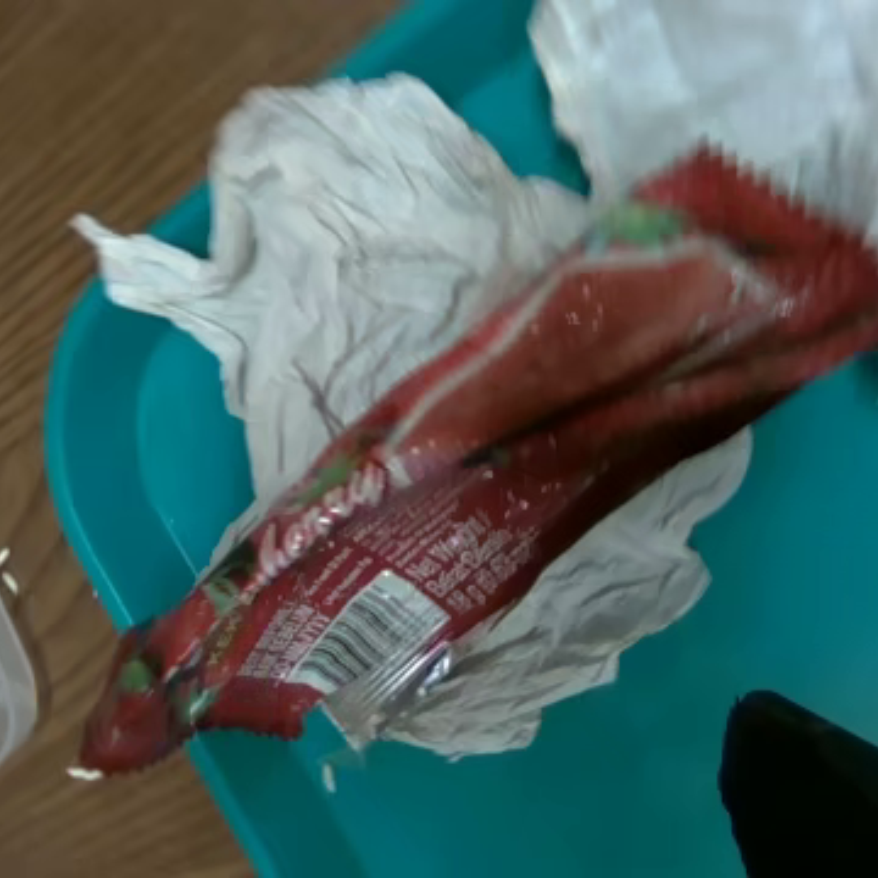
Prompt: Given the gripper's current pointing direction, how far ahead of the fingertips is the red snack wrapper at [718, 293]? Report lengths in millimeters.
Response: 36

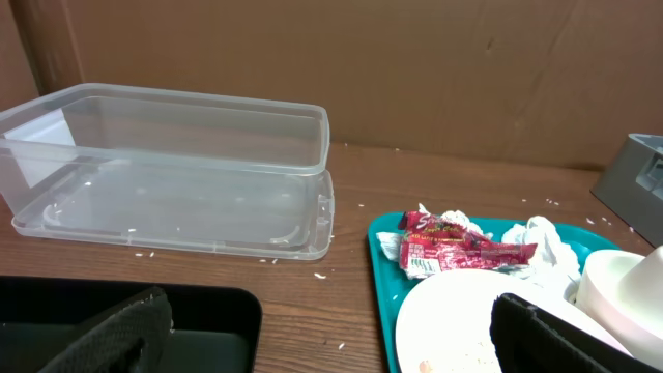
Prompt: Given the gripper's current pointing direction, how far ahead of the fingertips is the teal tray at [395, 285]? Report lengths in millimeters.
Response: 181

